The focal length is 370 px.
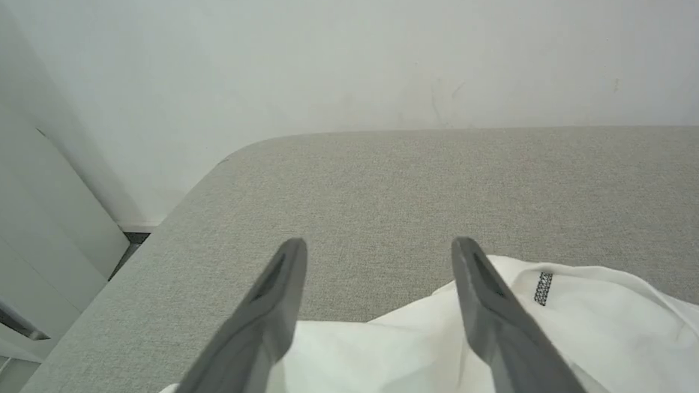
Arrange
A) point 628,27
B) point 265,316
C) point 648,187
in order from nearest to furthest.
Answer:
1. point 265,316
2. point 648,187
3. point 628,27

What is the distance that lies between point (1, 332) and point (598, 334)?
34.83 inches

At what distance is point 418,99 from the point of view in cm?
58.6

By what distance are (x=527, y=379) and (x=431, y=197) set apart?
0.897ft

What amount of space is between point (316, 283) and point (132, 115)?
0.663m

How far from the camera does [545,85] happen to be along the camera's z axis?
1.698 ft

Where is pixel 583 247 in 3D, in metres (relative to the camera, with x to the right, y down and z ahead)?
(0.163, 0.036, 0.240)

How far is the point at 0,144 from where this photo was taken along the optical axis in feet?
2.250

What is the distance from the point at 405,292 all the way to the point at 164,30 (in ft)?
1.979

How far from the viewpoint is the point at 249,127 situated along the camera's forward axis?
0.712m

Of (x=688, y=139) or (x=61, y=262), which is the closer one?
(x=688, y=139)

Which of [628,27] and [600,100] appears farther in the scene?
[600,100]

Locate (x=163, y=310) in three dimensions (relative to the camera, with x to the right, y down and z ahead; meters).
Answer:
(-0.143, 0.088, 0.300)

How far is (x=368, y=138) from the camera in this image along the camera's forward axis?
470 millimetres

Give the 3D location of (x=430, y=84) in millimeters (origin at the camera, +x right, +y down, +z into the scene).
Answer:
(126, -175, 566)

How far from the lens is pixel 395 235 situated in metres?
0.298

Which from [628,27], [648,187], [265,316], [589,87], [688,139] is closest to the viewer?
[265,316]

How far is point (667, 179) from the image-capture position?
27.5cm

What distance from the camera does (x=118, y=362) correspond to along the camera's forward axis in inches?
10.67

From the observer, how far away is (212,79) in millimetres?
663

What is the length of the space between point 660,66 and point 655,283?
0.420m

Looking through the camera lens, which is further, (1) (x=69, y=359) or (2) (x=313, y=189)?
(2) (x=313, y=189)

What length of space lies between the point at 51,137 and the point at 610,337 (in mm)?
1058
